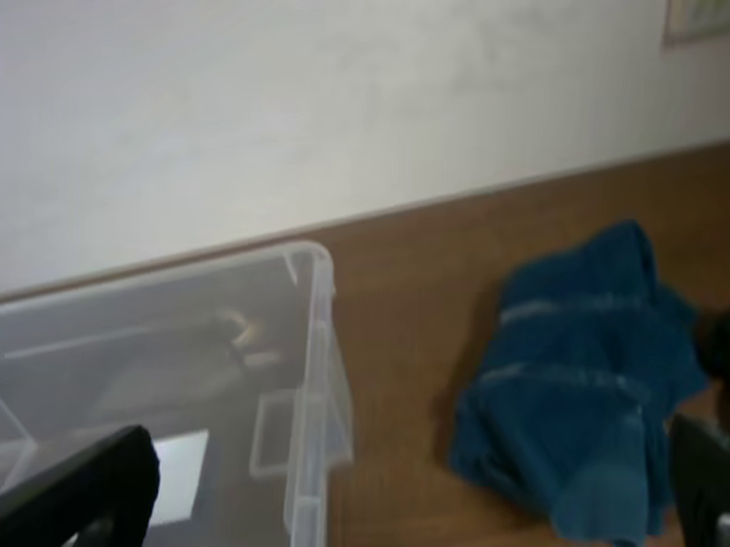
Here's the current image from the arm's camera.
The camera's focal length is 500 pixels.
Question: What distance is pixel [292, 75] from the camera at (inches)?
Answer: approx. 20.8 inches

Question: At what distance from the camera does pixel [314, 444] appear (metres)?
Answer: approx. 0.209 metres

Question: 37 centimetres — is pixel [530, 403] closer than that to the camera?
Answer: yes

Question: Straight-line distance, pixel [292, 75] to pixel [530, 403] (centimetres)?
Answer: approx. 41.2 centimetres

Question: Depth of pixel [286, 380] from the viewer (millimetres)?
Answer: approx. 416 millimetres

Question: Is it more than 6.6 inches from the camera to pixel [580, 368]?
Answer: yes

